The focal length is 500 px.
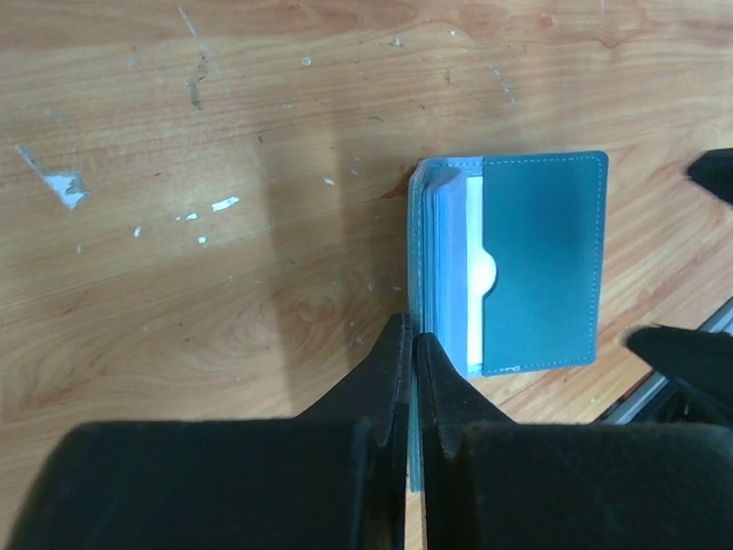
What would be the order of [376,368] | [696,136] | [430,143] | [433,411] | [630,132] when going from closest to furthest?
[433,411] → [376,368] → [430,143] → [630,132] → [696,136]

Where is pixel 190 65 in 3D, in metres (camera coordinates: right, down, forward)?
(-0.050, -0.060, 0.147)

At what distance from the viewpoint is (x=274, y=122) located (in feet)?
0.54

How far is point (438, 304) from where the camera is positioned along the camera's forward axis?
0.15 metres

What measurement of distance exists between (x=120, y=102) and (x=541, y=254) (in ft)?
0.54

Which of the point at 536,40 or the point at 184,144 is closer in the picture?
the point at 184,144

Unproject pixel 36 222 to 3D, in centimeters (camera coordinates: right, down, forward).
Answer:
(-8.4, -1.3, 13.5)

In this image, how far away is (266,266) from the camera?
0.17 metres

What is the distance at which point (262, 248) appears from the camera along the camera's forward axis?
0.17m

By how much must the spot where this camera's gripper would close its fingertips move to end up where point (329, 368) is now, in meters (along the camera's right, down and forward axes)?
(-0.030, 0.017, 0.048)

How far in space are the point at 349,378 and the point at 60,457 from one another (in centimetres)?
7.1

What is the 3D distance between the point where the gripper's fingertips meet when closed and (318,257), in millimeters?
55

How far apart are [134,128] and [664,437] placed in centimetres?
14.8

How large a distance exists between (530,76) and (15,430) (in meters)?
0.24

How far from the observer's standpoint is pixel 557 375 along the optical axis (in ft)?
0.98

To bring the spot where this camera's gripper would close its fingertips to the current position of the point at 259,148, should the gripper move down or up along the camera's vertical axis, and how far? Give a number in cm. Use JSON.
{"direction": "up", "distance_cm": 6.1}

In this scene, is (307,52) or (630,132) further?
(630,132)

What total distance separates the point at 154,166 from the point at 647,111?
0.970 ft

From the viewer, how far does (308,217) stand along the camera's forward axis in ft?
0.58

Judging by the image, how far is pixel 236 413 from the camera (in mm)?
177

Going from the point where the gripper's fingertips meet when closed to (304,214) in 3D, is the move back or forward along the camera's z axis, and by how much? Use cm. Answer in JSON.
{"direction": "forward", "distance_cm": 2.9}

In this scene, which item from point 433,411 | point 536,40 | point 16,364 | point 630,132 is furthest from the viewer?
point 630,132

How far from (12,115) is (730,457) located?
155 millimetres

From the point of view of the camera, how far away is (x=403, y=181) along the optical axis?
199 mm

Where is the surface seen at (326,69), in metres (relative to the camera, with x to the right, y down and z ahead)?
(-0.013, -0.070, 0.171)

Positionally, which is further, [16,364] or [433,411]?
[16,364]

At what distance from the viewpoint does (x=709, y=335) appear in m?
0.12
